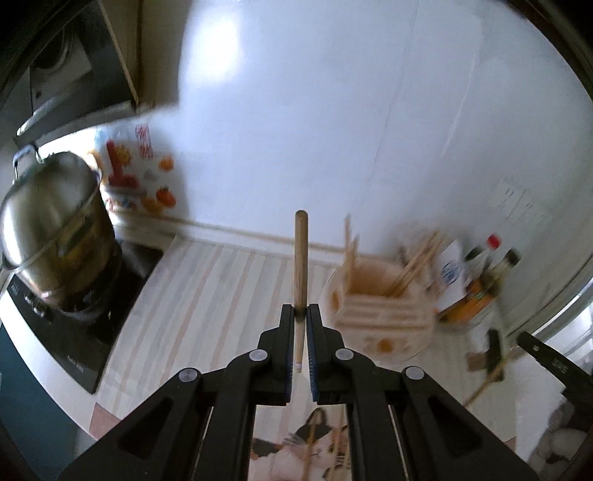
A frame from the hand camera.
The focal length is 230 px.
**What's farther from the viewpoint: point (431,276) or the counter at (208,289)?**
counter at (208,289)

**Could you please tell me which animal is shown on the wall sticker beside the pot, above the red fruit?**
The wall sticker by the pot appears to show food and fruit rather than an animal.

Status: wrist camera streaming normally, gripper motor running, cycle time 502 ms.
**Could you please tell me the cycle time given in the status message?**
The cycle time is 502 ms.

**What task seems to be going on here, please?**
Handling wooden sticks near a holder

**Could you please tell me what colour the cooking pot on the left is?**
The cooking pot is silver.

